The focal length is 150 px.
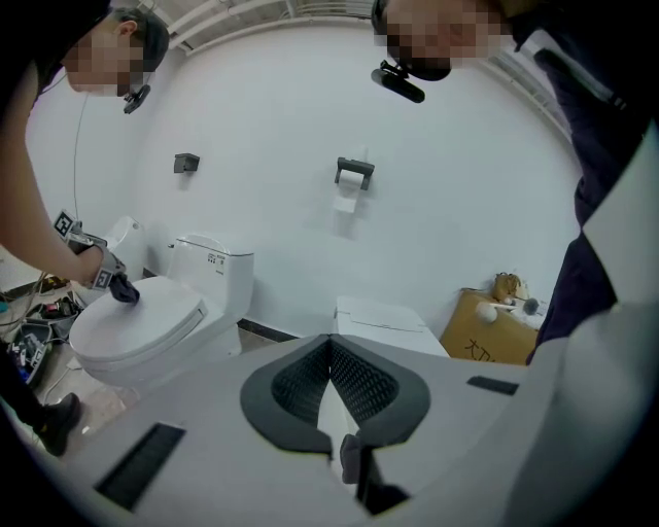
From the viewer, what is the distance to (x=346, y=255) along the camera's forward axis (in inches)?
30.72

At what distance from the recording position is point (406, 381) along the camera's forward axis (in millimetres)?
53

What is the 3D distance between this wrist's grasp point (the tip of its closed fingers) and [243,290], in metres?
0.636

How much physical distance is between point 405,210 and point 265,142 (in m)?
0.840

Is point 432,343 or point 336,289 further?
point 336,289

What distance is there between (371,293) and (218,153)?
1.246m

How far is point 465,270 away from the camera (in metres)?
0.729

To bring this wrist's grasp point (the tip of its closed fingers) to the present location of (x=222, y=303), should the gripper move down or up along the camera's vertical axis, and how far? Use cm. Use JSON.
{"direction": "down", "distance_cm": 10.2}

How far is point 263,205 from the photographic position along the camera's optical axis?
77.2cm

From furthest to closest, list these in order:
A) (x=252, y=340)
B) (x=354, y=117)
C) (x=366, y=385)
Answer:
(x=252, y=340) → (x=354, y=117) → (x=366, y=385)

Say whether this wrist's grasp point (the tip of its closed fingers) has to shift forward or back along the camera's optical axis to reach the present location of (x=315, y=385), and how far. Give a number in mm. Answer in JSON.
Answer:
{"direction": "back", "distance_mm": 24}

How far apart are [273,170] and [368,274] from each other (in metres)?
0.744

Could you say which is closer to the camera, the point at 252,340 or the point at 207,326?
the point at 207,326

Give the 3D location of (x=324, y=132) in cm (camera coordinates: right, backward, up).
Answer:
(-2.0, -67.2, 67.5)

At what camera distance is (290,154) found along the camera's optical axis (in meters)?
0.710

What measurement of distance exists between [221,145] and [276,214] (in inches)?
24.54

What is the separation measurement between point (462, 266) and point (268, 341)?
126.5cm

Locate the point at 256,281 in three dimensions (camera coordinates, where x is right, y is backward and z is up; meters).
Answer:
(-0.417, -0.854, -0.115)

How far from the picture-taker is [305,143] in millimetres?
693

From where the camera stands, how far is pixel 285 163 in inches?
28.39

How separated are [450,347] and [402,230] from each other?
2.442 ft

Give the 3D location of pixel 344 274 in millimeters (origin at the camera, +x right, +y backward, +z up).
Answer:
(81, -798, -65)

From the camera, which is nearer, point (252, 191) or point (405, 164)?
point (405, 164)

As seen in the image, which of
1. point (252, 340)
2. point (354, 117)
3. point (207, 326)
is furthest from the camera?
point (252, 340)

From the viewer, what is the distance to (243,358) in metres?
0.071

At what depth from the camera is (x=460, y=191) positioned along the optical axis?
65.6 centimetres

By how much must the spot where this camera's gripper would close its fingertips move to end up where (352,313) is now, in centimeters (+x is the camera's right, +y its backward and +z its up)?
(8.2, -45.8, -14.2)
